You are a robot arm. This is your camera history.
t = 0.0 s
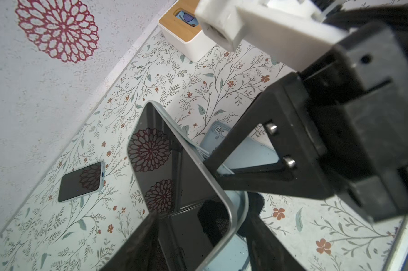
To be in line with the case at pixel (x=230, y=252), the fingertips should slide 4.8 centimeters to the right.
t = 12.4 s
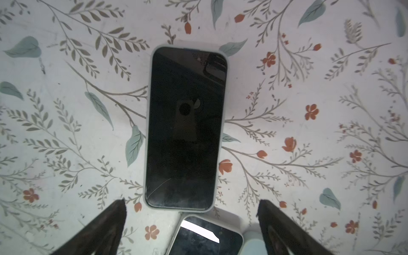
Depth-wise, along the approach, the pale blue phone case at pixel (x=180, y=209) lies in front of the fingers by 3.7 centimeters.
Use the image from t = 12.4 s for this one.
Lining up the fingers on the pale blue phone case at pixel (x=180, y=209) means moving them 1.1 centimeters to the left and 5.3 centimeters down.
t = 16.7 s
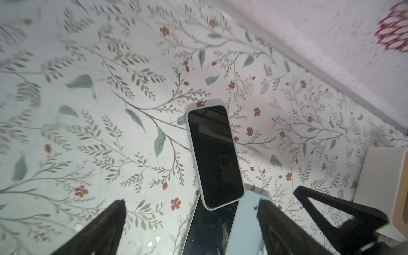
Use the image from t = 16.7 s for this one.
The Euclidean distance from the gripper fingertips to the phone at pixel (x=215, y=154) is 14.6 centimeters.
